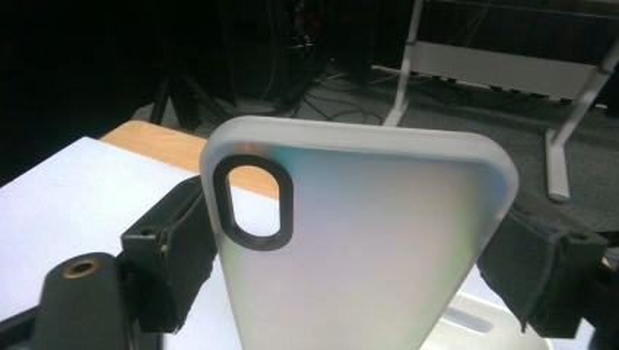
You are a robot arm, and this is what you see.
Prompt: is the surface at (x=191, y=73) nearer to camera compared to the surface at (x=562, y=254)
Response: No.

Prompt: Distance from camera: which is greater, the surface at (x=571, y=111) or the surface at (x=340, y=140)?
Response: surface at (x=571, y=111)

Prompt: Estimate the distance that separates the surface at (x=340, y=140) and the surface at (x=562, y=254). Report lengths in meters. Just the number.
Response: 0.05

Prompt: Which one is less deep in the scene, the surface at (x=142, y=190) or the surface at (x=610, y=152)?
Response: surface at (x=142, y=190)

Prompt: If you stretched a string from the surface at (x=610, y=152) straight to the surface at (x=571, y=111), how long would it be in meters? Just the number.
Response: 0.37

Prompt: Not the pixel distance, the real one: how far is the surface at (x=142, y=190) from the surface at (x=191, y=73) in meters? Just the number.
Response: 1.22

